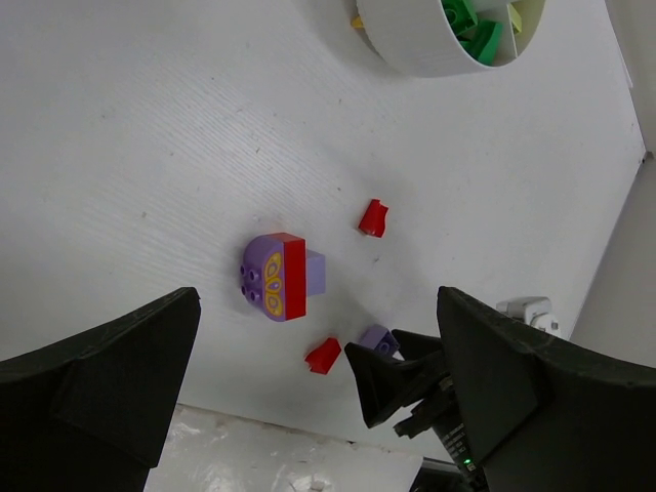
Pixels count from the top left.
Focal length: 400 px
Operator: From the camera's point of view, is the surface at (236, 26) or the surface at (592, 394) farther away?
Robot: The surface at (236, 26)
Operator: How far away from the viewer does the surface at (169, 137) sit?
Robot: 264 mm
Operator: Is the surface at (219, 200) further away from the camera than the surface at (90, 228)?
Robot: Yes
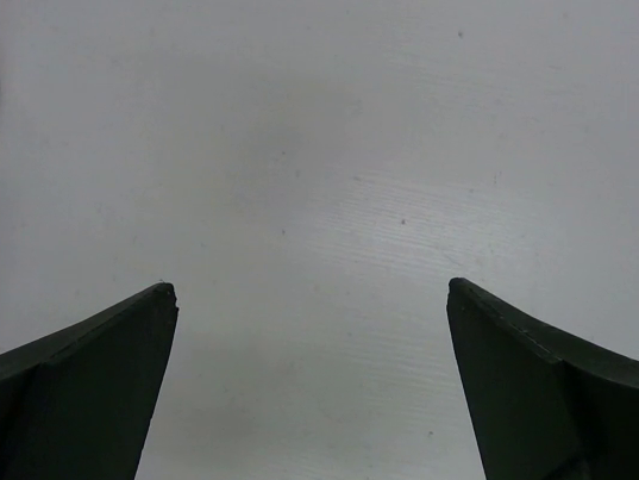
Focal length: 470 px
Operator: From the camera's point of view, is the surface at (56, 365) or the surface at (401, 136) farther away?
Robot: The surface at (401, 136)
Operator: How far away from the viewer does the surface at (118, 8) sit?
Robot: 372 mm
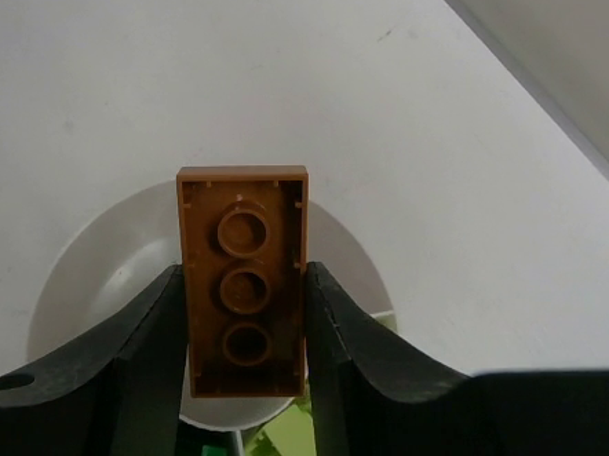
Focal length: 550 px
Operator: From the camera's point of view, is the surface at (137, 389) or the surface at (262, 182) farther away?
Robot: The surface at (262, 182)
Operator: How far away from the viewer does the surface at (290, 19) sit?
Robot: 390 mm
